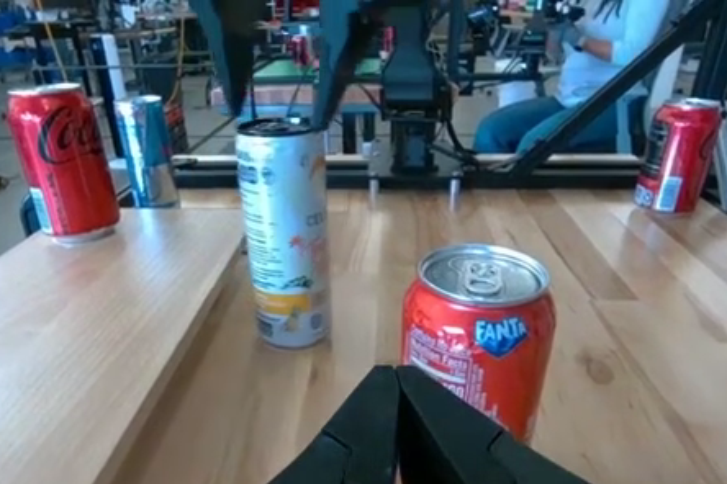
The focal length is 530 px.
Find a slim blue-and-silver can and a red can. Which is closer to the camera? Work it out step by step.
Slim blue-and-silver can: at (139, 112), depth ≈ 58.4 cm
Red can: at (478, 301), depth ≈ 20.4 cm
Comparison: 20.4 < 58.4
Answer: red can
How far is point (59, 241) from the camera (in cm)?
45.7
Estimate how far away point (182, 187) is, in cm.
75.2
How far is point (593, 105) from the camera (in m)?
0.661
